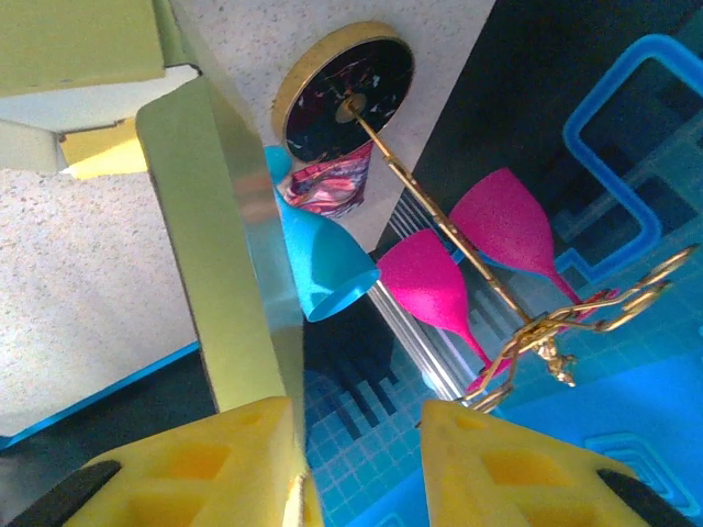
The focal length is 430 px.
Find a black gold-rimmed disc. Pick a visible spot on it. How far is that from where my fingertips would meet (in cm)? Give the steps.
Where the fingertips would meet: pixel (357, 419), depth ≈ 9.3 cm
Black gold-rimmed disc: pixel (363, 60), depth ≈ 37.5 cm
Ahead = object depth - fingertip depth = 37.5 - 9.3 = 28.2 cm
Right of the fingertips ≈ 0.9 cm
Down from the fingertips ≈ -21.2 cm
Straight-line distance = sqrt(ahead^2 + right^2 + down^2) = sqrt(28.2^2 + 0.9^2 + (-21.2)^2) = 35.3 cm
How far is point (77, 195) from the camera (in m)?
0.34
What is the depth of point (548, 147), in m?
0.48
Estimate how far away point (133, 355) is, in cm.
66.2
